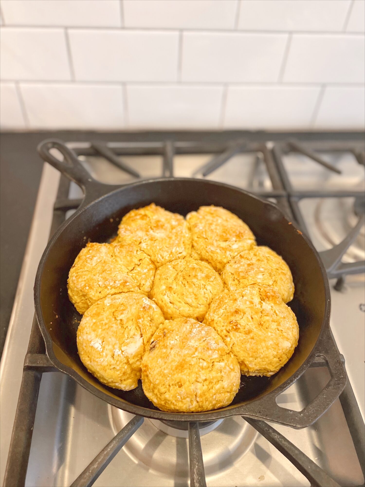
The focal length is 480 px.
Distance of the golden brown biscuit at pixel [188, 368] from the lens?
a. 81 centimeters b. 46 centimeters
Answer: b.
I need to know: is the skillet rim over 70 centimeters from the camera?
a. No b. Yes
Answer: a.
Is point [313, 29] at a shallower depth than the skillet handle at pixel [316, 404]?
a. No b. Yes
Answer: a.
Could you check if point [7, 212] is closer to the camera than 34 centimeters?
a. Yes b. No
Answer: b.
